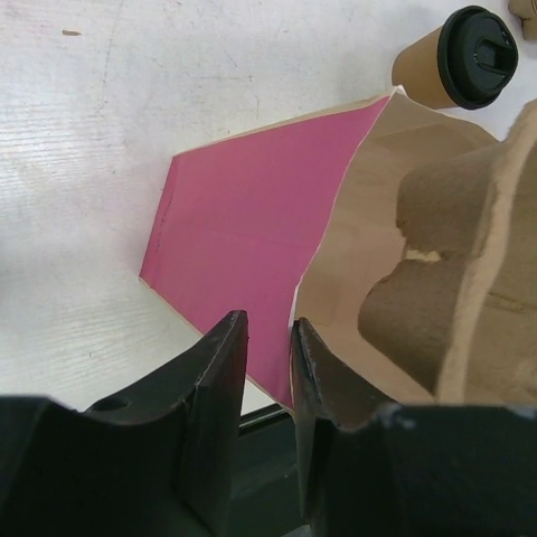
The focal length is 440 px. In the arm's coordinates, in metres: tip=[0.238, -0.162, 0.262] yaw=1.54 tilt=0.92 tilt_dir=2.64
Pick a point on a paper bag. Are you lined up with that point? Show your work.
Paper bag: pixel (252, 200)
Spot straight below the gripper: (128, 267)
Error right in the image: about 0.025 m
Error up in the image: about 0.046 m
Image right, in the arm's axes = (cos(yaw), sin(yaw)) = (cos(1.54), sin(1.54)) = (0.031, 1.000)
Image up, in the arm's axes = (-sin(yaw), cos(yaw)) = (-1.000, 0.031)
Move = error right * image right + error up * image up = 0.025 * (0.031, 1.000) + 0.046 * (-1.000, 0.031) = (-0.045, 0.026) m
Goal = tip + move = (0.238, -0.162) + (-0.045, 0.026) = (0.193, -0.136) m
Distance to move = sqrt((-0.045)^2 + 0.026^2) = 0.052 m
Lined up (within 0.02 m)? 0.052 >= 0.02, so no
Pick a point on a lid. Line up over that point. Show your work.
Lid: pixel (478, 55)
Spot straight below the gripper: (128, 267)
Error right in the image: about 0.285 m
Error up in the image: about 0.188 m
Image right, in the arm's axes = (cos(yaw), sin(yaw)) = (cos(1.54), sin(1.54)) = (0.031, 1.000)
Image up, in the arm's axes = (-sin(yaw), cos(yaw)) = (-1.000, 0.031)
Move = error right * image right + error up * image up = 0.285 * (0.031, 1.000) + 0.188 * (-1.000, 0.031) = (-0.179, 0.291) m
Goal = tip + move = (0.238, -0.162) + (-0.179, 0.291) = (0.059, 0.129) m
Distance to move = sqrt((-0.179)^2 + 0.291^2) = 0.342 m
Lined up already (within 0.02 m)? 0.342 >= 0.02, so no
